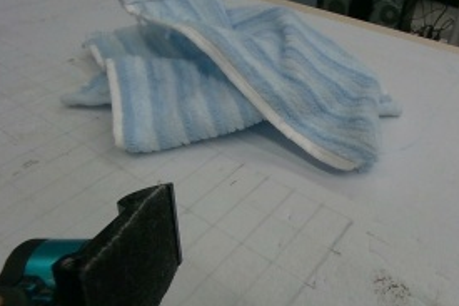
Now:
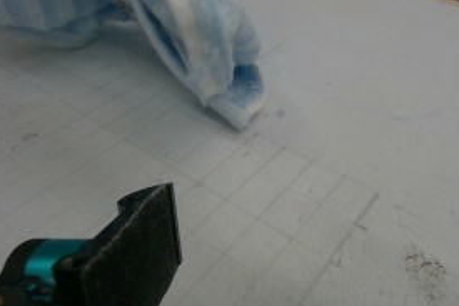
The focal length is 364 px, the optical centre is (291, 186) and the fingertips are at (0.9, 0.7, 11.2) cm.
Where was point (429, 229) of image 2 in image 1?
[397, 255]
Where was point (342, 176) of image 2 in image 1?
[321, 205]
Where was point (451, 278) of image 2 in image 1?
[415, 299]
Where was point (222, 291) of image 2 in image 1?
out of view
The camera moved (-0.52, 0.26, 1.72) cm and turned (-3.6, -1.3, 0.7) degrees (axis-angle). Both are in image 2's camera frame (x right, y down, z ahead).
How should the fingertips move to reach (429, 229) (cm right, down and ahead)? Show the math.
Same point in image 1: (397, 255)
Lens distortion: small
Without the rotation = (397, 255) rotated by (3.6, 1.3, -0.7) degrees = (406, 231)
Disparity in x = 406 - 429 = -23 px
Pixels from centre = 406 - 291 = 115 px
Depth = (focal length * move right - pixels from centre * move ahead) / disparity = (364 * (-0.52) - 115 * 1.72) / (-23) = (-189.28 - 197.8) / (-23) = -387.08 / (-23) = 16.8 cm
Right of the camera = (x - centre x) * depth / focal length = (429 - 291) * 16.8 / 364 = 6.4 cm
Down from the camera = (y - centre y) * depth / focal length = (229 - 186) * 16.8 / 364 = 2.0 cm
Offset = (right, down, depth) - fingertips = (6.4, 2.0, 16.8) - (0.9, 0.7, 11.2) = (5.5, 1.3, 5.6) cm
Between the fingers? no
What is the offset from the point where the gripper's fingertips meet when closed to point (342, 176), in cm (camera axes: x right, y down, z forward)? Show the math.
Same point in image 1: (321, 205)
Lens distortion: small
Without the rotation = (321, 205) rotated by (3.6, 1.3, -0.7) degrees = (329, 182)
Disparity in x = 329 - 342 = -13 px
Pixels from centre = 329 - 291 = 38 px
Depth = (focal length * move right - pixels from centre * move ahead) / disparity = (364 * (-0.52) - 38 * 1.72) / (-13) = (-189.28 - 65.36) / (-13) = -254.64 / (-13) = 19.6 cm
Right of the camera = (x - centre x) * depth / focal length = (342 - 291) * 19.6 / 364 = 2.7 cm
Down from the camera = (y - centre y) * depth / focal length = (176 - 186) * 19.6 / 364 = -0.5 cm
Offset = (right, down, depth) - fingertips = (2.7, -0.5, 19.6) - (0.9, 0.7, 11.2) = (1.8, -1.2, 8.4) cm
Between the fingers? no
